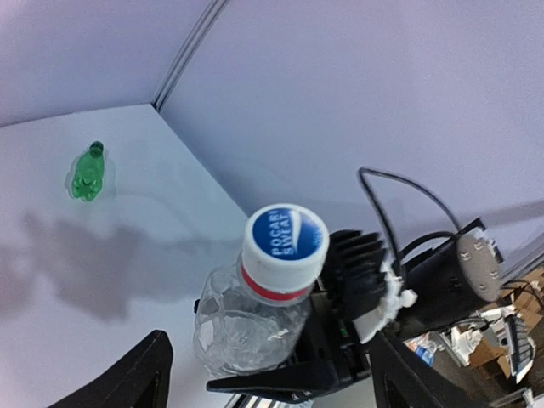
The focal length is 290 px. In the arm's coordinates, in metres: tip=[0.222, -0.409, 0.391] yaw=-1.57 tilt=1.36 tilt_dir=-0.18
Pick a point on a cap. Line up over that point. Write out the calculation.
Cap: at (286, 238)
Spot straight below the gripper: (90, 398)
Offset right in the image ≈ -0.015 m (measured in the arm's xy plane; from this camera angle, the point appears right of the landing spot)
Offset up in the image ≈ 0.029 m
Image right, in the arm's axes = (cos(yaw), sin(yaw)) = (cos(-1.57), sin(-1.57)) = (0.001, -1.000)
Image up, in the arm's axes = (-sin(yaw), cos(yaw)) = (1.000, 0.001)
Move = offset right × image right + offset up × image up = -0.015 × (0.001, -1.000) + 0.029 × (1.000, 0.001) = (0.029, 0.015) m
New position = tip + move = (0.222, -0.409) + (0.029, 0.015) = (0.251, -0.394) m
Length of the move = √(0.029² + 0.015²) = 0.033 m
Lined up to begin with (within 0.02 m)? 0.033 ≥ 0.02, so no
